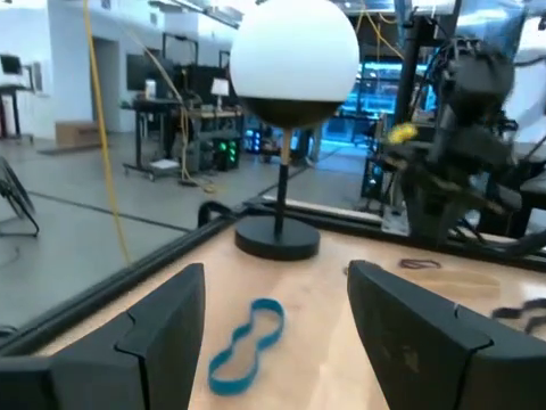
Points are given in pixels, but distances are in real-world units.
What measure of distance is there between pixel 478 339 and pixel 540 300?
57.2 centimetres

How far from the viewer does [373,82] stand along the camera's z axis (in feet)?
15.38

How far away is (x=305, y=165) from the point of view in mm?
5133

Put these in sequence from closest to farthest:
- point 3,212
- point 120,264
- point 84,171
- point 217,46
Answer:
point 120,264
point 3,212
point 84,171
point 217,46

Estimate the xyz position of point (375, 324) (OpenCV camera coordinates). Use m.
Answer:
(0.025, 0.029, 0.091)

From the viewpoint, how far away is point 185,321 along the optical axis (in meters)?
0.08

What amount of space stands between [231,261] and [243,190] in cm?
352.4

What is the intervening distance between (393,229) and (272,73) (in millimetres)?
389

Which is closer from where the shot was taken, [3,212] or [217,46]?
[3,212]

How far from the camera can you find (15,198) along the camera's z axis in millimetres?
2396

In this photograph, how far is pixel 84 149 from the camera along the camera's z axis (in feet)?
17.03

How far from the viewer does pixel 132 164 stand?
4523mm

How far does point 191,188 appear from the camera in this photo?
4.03m

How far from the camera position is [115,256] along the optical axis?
2279 millimetres

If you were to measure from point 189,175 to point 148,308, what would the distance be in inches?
176.10

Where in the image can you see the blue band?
(243, 342)

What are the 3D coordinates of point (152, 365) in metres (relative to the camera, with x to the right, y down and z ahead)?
(-0.020, 0.027, 0.060)

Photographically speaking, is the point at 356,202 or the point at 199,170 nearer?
the point at 356,202
